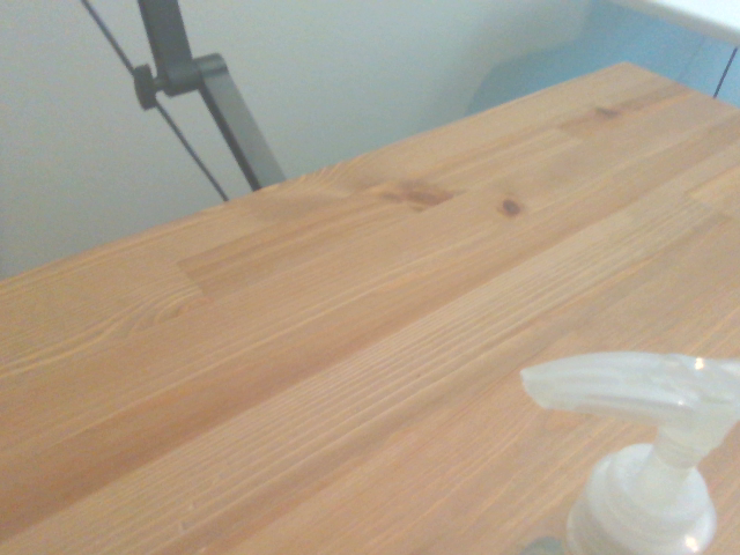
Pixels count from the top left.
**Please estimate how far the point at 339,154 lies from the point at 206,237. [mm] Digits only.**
590

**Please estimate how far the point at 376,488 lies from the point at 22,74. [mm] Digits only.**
605

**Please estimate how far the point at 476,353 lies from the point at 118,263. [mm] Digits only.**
232

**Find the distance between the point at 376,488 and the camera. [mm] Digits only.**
329

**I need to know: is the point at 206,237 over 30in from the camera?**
Nope.

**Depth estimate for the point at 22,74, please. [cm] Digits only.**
71.5

